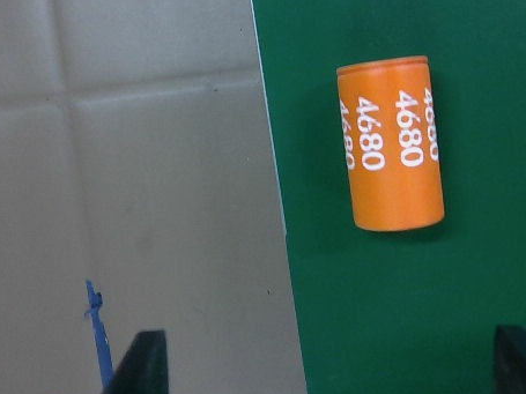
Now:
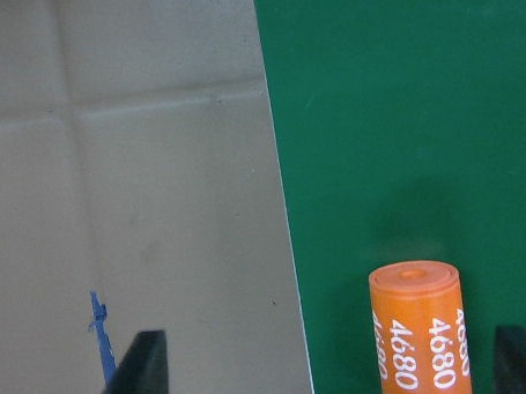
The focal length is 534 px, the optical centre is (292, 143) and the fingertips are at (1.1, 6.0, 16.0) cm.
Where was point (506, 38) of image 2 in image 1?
[499, 27]
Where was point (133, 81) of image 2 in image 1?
[130, 69]
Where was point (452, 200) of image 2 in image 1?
[447, 192]
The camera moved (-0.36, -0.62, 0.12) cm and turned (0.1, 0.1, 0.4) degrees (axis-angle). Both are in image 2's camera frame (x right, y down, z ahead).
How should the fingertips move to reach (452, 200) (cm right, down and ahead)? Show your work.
In image 1: (447, 192)
Lens distortion: small
Without the rotation = (447, 192) rotated by (-0.1, -0.1, -0.4) degrees = (446, 192)
Parallax in y = 192 - 200 = -8 px, too small to triangulate
Estimated depth ≈ 28.7 cm
Right of the camera = (x - centre x) * depth / focal length = (452 - 292) * 28.7 / 534 = 8.6 cm
Down from the camera = (y - centre y) * depth / focal length = (200 - 143) * 28.7 / 534 = 3.1 cm
From the fingertips = (right, down, depth) - fingertips = (8.6, 3.1, 28.7) - (1.1, 6.0, 16.0) = (7.5, -2.9, 12.7) cm
Between the fingers? no
